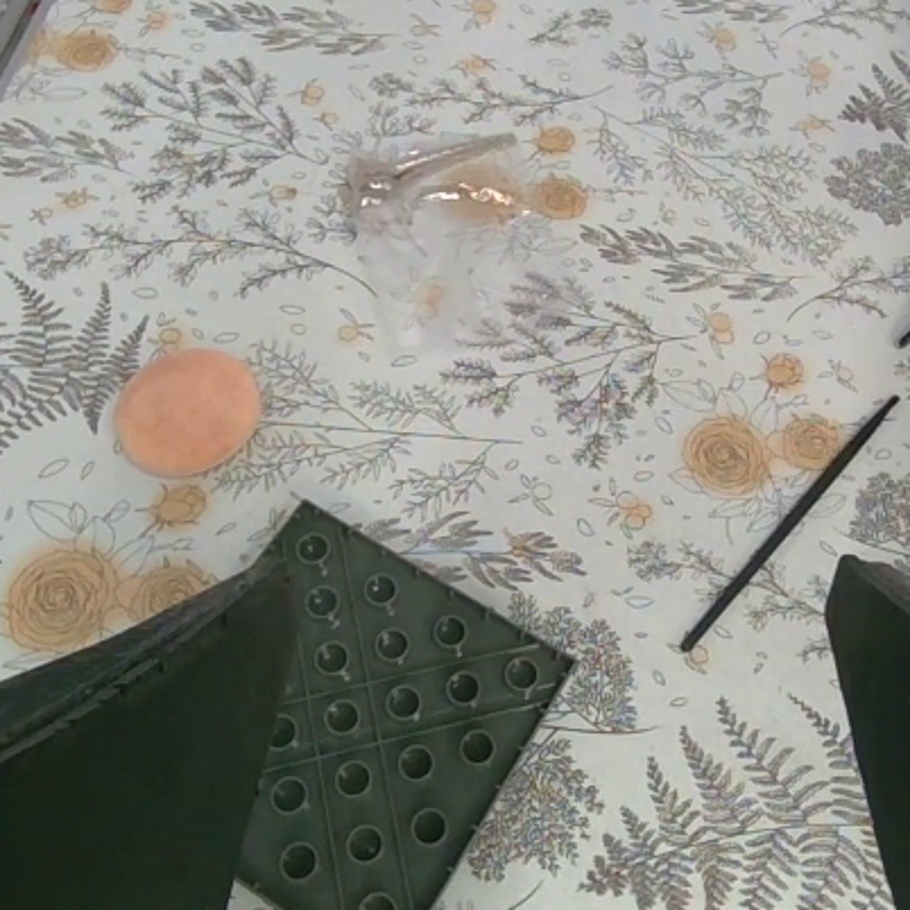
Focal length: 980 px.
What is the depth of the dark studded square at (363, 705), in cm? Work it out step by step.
Real size ≈ 12.6 cm
Edges: (254, 889), (438, 580)
Apparent size = √((438 − 254)² + (889 − 580)²) = 360 px
Distance = focal length × real size ÷ apparent size = 980 × 12.6 ÷ 360 = 34.3 cm
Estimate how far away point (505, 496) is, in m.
0.415
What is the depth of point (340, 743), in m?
0.353
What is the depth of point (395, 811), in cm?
34.4
